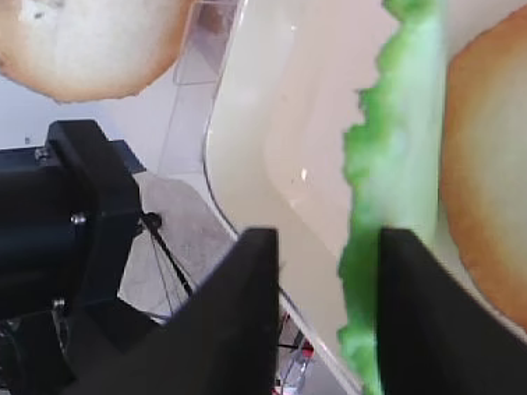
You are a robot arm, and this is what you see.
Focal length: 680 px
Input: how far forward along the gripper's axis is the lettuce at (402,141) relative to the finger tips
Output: ~10 millimeters.
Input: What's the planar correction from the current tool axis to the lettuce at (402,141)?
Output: Right by 14 millimeters, up by 21 millimeters.
